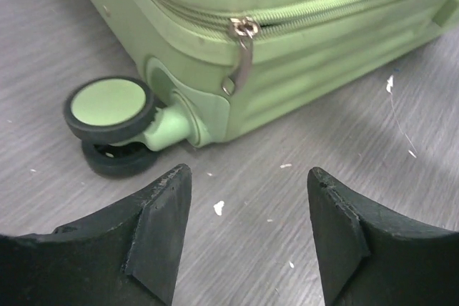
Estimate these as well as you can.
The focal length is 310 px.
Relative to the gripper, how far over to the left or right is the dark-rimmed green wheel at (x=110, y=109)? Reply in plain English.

In the left-right direction, the dark-rimmed green wheel at (x=110, y=109) is displaced from the claw by 88 millimetres to the left.

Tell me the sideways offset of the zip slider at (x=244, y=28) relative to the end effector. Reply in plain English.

In the left-right direction, the zip slider is displaced from the claw by 2 millimetres to the left.

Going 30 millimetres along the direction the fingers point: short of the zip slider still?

yep

